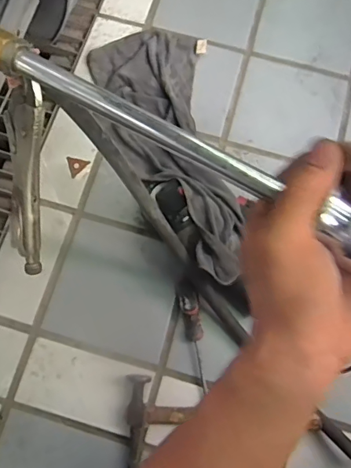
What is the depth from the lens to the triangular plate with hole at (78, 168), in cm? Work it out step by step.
Opposite edges: (67, 164), (90, 164)
Actual size across the view ~ 4.3 cm
Size in the image = 90 - 67 = 23 px
Focal length ~ 450 px
Distance = focal length * actual size / size in the image = 450 * 4.3 / 23 = 84.1 cm
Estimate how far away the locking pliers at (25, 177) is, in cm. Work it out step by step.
Opposite edges: (25, 79), (25, 272)
Actual size across the view ~ 19.5 cm
Size in the image = 272 - 79 = 193 px
Distance = focal length * actual size / size in the image = 450 * 19.5 / 193 = 45.5 cm
